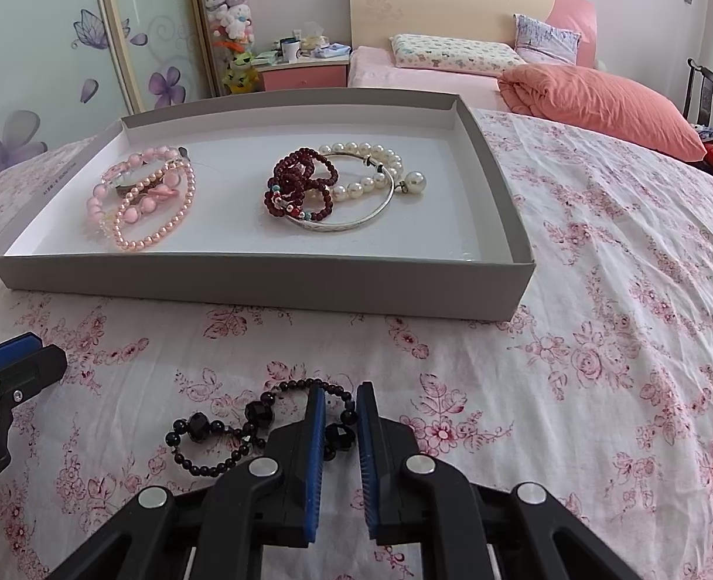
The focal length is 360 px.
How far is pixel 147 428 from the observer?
118 millimetres

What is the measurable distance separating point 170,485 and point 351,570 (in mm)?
70

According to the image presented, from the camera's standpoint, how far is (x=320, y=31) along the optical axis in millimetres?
1619

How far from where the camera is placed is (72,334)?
5.82 inches

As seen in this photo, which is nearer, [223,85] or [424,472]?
[424,472]

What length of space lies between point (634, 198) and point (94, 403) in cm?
38.3

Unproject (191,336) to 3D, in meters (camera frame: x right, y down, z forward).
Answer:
(-0.073, 0.020, 0.147)

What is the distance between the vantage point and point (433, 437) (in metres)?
0.118

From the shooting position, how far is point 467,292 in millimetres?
135

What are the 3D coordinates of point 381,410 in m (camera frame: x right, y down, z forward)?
(0.009, 0.043, 0.126)

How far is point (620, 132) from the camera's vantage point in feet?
2.645

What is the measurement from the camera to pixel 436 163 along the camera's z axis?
9.44 inches

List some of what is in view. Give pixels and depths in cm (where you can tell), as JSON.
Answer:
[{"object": "white pearl bracelet", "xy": [365, 171]}, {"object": "thin silver bangle", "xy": [341, 226]}, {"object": "wardrobe", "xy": [19, 71]}, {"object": "dark red bead strand", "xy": [300, 183]}, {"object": "orange pillow", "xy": [599, 101], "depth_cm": 79.2}, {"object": "black bead bracelet", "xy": [248, 429]}]

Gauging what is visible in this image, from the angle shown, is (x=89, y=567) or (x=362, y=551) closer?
(x=89, y=567)

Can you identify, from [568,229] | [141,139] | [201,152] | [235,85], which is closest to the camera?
[568,229]

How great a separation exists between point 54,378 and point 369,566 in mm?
159

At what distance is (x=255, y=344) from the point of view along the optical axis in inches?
5.72

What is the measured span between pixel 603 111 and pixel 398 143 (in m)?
0.981
